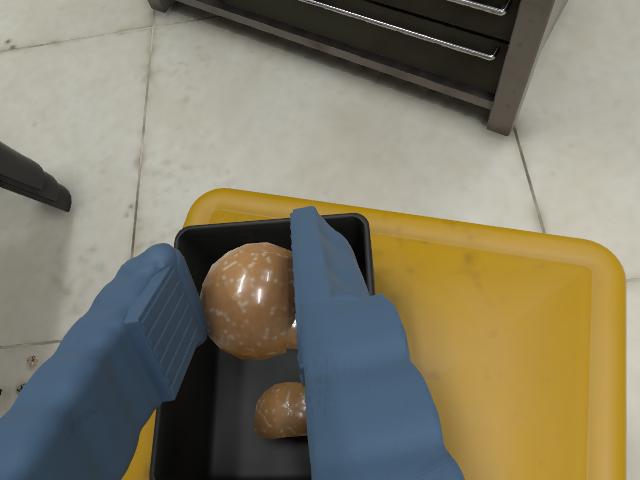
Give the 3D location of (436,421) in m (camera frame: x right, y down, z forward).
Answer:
(0.019, 0.029, 0.081)

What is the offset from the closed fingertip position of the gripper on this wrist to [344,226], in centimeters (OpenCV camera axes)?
(2.1, -1.2, 6.9)

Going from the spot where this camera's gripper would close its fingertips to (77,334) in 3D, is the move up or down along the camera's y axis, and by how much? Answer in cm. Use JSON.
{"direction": "down", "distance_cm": 2.1}

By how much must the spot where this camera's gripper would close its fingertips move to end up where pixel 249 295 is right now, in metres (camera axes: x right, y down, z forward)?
(-0.016, 0.014, -0.017)

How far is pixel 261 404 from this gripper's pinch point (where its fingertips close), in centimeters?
12.6

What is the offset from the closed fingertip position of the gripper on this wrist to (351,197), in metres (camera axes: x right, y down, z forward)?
(0.048, -0.058, 0.446)

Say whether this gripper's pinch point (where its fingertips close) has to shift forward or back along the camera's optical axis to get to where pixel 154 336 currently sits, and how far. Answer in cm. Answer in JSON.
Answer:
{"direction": "back", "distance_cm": 4.4}

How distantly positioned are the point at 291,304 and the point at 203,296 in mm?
33

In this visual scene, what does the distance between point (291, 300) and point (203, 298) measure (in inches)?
1.30

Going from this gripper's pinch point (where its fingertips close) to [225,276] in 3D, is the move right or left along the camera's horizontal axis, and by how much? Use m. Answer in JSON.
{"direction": "left", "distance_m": 0.026}

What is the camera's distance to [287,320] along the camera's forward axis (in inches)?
7.10

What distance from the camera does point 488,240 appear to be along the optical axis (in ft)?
1.03

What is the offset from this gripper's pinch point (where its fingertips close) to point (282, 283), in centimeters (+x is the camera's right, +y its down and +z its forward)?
(-0.5, 1.0, -1.4)

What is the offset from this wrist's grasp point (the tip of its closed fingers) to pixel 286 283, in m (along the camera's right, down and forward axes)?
(-0.004, 0.010, -0.013)

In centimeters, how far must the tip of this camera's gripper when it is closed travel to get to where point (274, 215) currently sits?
15.0

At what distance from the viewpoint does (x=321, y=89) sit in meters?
0.72

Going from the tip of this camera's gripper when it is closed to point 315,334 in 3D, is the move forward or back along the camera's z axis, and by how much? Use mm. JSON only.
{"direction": "back", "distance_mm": 85}

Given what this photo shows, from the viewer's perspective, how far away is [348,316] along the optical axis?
112 mm

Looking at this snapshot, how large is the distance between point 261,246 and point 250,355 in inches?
1.59

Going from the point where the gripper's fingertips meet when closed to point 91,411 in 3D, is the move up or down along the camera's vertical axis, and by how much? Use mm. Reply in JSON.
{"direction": "down", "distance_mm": 36}
